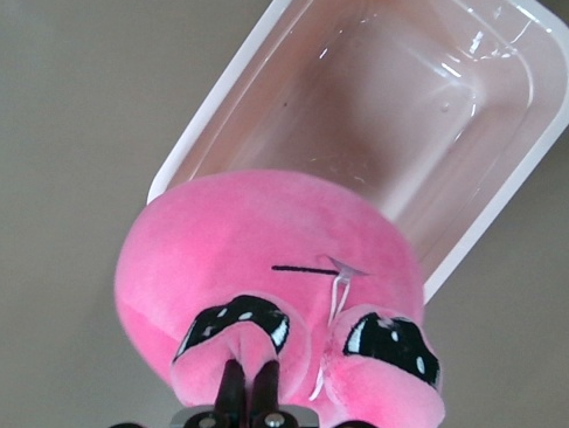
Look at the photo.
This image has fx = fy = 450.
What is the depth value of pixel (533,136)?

0.355 m

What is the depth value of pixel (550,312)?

0.496 m

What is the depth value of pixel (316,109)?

0.486 m

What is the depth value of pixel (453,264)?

0.362 m

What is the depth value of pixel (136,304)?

0.221 m

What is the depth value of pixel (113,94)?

0.499 m

